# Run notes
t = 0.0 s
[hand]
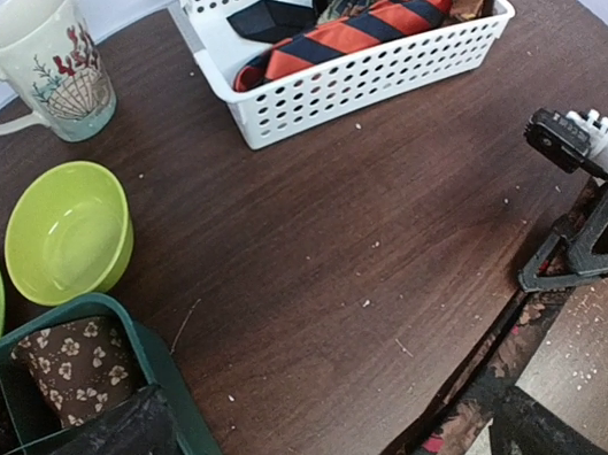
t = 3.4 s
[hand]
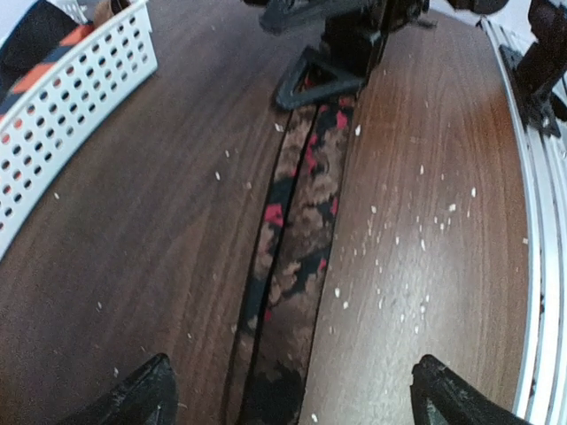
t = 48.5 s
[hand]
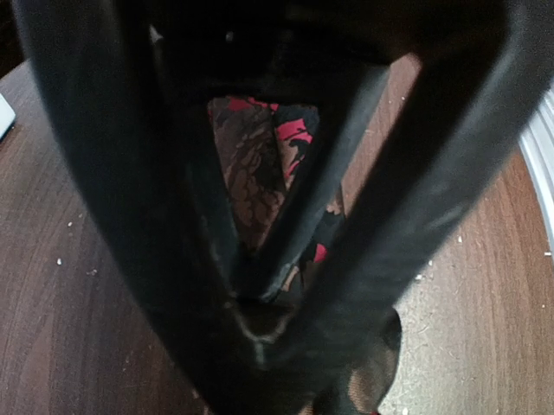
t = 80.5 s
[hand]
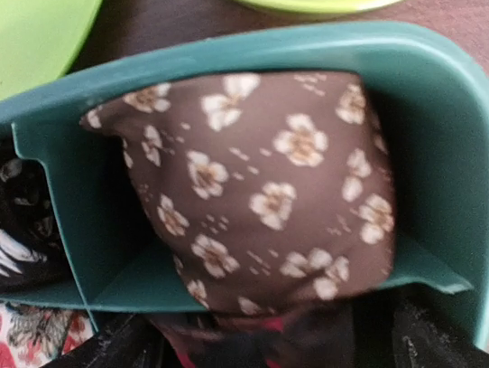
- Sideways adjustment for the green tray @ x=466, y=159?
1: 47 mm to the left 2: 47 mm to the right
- 2
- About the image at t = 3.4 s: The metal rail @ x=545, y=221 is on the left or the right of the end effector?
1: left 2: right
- 2
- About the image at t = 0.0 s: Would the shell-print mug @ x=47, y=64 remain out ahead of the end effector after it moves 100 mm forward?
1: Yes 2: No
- 1
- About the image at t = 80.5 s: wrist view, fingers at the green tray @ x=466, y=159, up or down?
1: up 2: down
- 1
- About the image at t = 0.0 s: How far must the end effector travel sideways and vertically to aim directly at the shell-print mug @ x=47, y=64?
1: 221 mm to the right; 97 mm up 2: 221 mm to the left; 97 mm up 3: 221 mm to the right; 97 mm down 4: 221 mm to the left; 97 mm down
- 2
